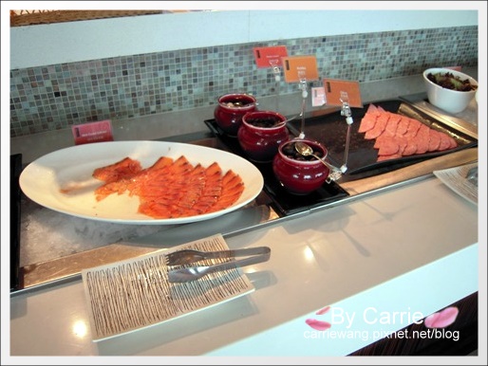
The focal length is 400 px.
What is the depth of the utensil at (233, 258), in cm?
82.6
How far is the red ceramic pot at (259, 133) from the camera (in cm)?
117.3
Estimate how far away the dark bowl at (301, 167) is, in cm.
105.1
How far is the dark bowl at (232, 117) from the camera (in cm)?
130.4
